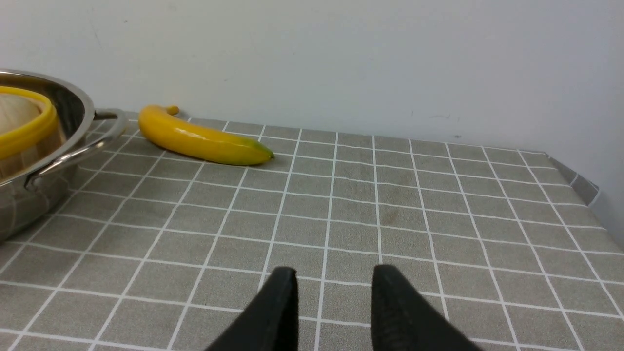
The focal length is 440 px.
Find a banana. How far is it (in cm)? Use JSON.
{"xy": [213, 145], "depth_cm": 48.8}
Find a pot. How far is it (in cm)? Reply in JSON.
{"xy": [33, 190], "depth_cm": 34.9}
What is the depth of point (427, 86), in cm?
56.0
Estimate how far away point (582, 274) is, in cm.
38.4
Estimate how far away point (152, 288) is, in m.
0.335
